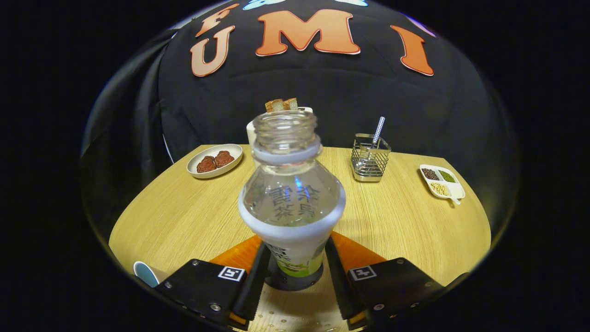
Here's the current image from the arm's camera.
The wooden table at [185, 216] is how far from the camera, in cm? 23.4cm
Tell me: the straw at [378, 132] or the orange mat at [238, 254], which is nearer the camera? the orange mat
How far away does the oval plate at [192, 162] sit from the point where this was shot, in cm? 40.7cm
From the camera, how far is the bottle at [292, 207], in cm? 7.1cm
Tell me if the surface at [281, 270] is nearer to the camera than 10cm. nope
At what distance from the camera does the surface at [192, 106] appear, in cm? 56.7cm
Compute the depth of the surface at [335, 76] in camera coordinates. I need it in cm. 37.4cm
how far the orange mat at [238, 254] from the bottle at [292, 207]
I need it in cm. 7.2cm
